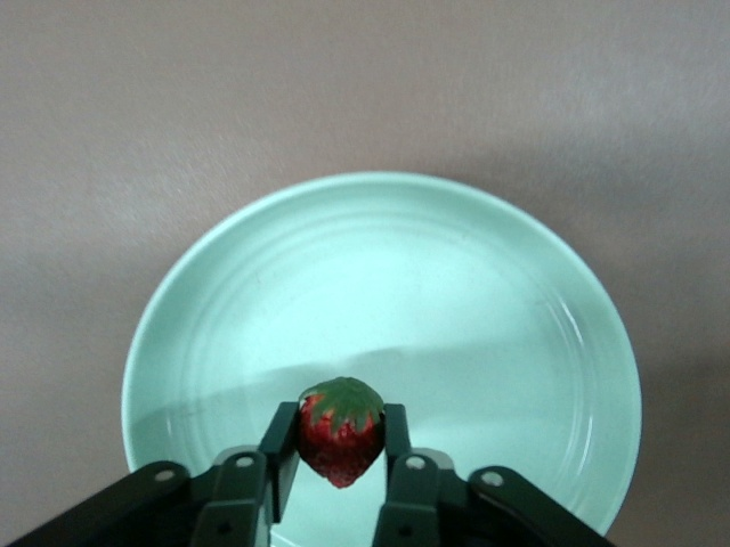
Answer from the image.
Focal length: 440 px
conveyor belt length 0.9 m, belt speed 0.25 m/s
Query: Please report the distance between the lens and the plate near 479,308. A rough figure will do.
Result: Maybe 18 cm.
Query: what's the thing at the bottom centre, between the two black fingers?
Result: It's a strawberry.
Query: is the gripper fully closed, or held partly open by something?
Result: It's partly open, with its fingers closed onto the object between them.
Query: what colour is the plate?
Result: The plate is a pale mint green.
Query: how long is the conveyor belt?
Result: The conveyor belt is 0.9 m long.
